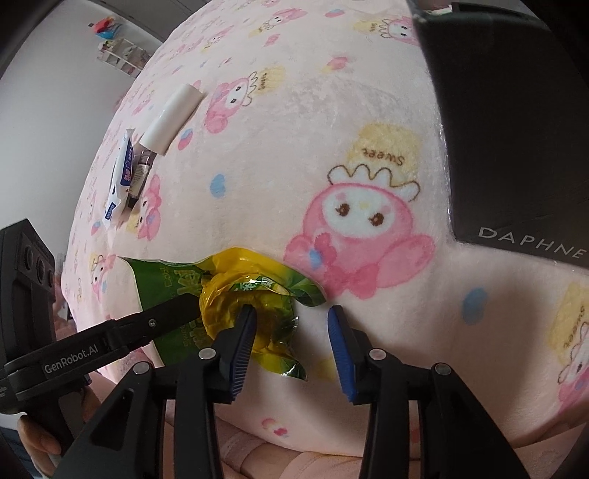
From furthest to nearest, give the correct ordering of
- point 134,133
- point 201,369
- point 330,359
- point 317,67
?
point 134,133, point 317,67, point 330,359, point 201,369

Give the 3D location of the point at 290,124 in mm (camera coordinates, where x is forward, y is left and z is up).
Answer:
(140, 1, 89)

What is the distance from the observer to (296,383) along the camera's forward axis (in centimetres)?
11.9

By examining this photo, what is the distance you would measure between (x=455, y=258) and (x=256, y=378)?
139 millimetres

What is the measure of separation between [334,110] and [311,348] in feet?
0.483

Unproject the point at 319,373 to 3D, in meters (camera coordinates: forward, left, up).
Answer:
(0.114, -0.016, -0.068)

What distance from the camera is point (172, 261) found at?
17.7 centimetres

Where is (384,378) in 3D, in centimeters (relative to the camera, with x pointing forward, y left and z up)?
(6.3, -3.1, -4.2)

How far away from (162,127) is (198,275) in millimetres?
216

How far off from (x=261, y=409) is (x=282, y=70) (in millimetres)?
282

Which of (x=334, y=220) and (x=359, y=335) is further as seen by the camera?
(x=334, y=220)

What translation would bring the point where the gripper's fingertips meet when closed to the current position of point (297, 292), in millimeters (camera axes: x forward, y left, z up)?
(-17, -2, 16)

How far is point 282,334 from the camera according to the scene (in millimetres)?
120

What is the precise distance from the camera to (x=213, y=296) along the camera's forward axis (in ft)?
0.373

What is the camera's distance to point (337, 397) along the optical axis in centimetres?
10.8

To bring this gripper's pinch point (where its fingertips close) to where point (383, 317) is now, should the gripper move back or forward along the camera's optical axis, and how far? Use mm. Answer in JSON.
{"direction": "back", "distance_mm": 28}

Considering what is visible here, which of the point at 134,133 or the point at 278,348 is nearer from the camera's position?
the point at 278,348

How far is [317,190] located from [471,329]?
0.113 m

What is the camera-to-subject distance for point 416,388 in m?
0.061

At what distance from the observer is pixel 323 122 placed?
12.8 cm

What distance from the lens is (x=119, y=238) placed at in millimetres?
255

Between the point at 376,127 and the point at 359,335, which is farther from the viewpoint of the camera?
the point at 376,127

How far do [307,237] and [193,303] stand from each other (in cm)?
8.6

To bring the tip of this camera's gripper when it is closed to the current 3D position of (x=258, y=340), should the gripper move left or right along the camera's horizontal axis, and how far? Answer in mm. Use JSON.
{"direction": "left", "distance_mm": 19}

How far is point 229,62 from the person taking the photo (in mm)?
219

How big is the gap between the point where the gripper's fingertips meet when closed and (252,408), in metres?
0.085

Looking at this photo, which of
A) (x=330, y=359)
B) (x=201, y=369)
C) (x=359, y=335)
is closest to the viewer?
(x=201, y=369)
